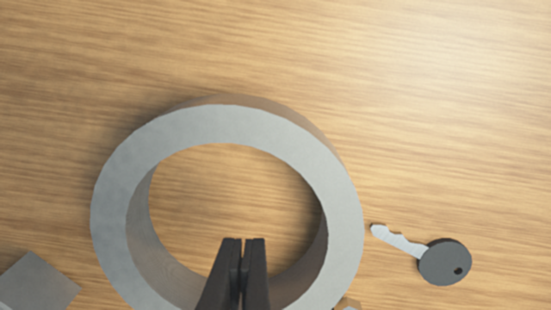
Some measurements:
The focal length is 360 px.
How far left/right, up/down and in/out from the fingertips is the cube? Use a full sentence.
To bring the fingertips to the cube, the gripper must move 9 cm to the left, 3 cm down and 3 cm forward.
The gripper tips — how far from the key? Use a full sentence.
The key is located 9 cm from the end effector's fingertips.
Hey, is the roll of tape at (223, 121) within 8 cm of your fingertips right now? Write 1 for yes and 0 for no.
1
pointing line of jaws within 4 cm of pixel (335, 75)
Write 1 for yes and 0 for no.
0
